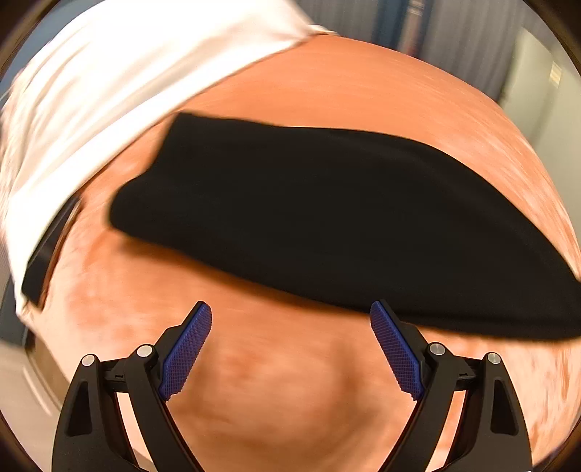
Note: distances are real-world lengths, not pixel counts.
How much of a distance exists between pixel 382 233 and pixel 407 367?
133 millimetres

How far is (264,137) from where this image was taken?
22.2cm

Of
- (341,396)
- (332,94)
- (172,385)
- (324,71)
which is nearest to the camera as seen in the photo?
(172,385)

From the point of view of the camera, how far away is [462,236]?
18.6cm

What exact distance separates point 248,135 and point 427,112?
430 millimetres

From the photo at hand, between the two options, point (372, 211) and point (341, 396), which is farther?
point (372, 211)

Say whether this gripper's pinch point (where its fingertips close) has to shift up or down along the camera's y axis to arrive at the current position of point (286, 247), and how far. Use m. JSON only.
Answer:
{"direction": "up", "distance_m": 0.032}

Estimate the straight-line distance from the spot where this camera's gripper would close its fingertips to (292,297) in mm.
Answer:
41

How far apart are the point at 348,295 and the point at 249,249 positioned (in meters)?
0.08

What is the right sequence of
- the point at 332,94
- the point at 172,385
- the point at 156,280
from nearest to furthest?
the point at 172,385
the point at 156,280
the point at 332,94

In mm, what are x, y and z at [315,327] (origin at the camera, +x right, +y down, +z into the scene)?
(18, 62, 160)

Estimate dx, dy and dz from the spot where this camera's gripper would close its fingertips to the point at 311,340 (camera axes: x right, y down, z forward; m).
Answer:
(0.015, 0.035, 0.024)

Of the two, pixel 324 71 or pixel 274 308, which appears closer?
pixel 274 308

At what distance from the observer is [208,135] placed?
223 millimetres

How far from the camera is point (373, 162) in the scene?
0.690ft

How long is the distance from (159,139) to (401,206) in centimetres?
34.5

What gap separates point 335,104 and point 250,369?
1.357ft

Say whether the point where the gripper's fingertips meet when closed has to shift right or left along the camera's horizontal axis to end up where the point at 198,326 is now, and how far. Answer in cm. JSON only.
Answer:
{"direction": "left", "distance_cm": 4.5}

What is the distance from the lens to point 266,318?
0.16m

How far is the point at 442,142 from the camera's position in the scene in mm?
317

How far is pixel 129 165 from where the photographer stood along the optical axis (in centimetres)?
24.9

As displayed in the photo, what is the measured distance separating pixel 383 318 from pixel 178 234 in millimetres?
161

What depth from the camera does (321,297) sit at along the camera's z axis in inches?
6.55

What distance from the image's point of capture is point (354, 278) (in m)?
0.17

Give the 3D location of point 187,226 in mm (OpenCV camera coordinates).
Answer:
(-85, -15, 172)

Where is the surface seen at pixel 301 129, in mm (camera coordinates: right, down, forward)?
(12, -128, 230)

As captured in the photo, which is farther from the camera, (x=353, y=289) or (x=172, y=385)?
(x=353, y=289)
